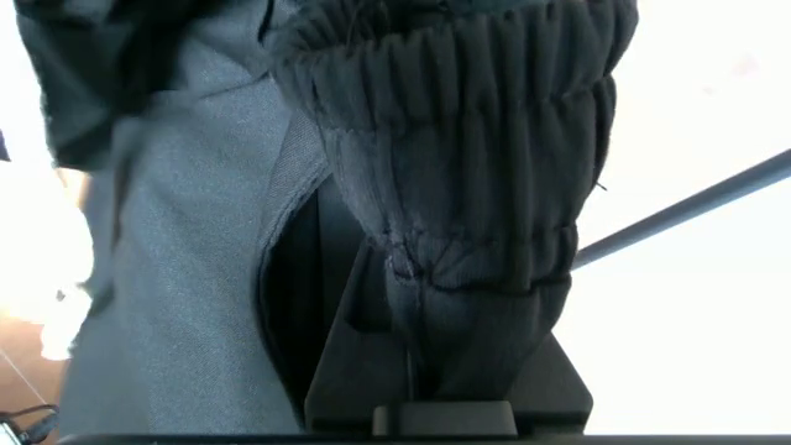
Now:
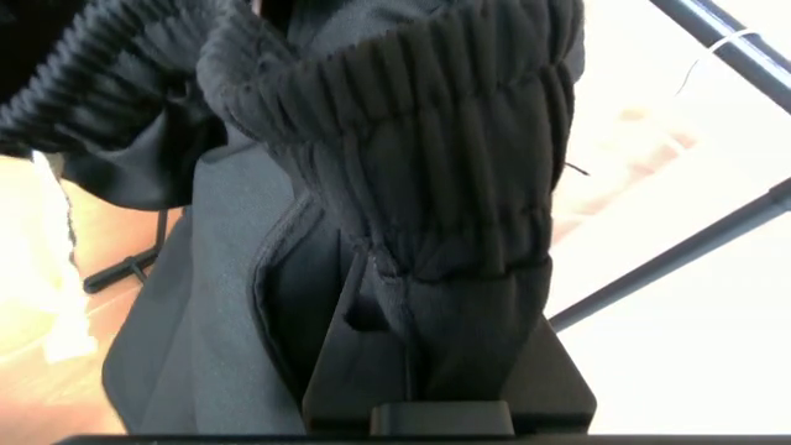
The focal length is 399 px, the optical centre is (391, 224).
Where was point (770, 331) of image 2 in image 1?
out of view
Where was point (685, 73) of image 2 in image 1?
out of view
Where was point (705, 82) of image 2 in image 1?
out of view
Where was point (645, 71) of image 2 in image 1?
out of view
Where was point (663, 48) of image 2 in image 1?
out of view
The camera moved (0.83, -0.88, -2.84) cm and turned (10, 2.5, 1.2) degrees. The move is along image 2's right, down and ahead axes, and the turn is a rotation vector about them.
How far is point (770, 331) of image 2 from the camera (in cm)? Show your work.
In image 1: out of view, so can't triangulate
Depth: about 55.8 cm
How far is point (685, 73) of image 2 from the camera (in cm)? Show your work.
In image 1: out of view, so can't triangulate
Depth: about 49.0 cm
